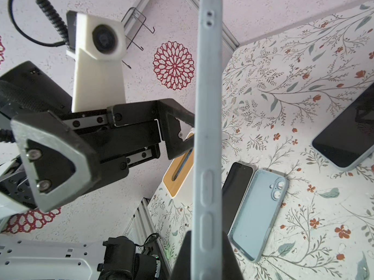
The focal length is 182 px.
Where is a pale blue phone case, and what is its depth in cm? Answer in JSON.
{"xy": [208, 121], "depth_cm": 7.4}
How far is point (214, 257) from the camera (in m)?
0.063
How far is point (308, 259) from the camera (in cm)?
26.0
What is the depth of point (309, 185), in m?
0.305
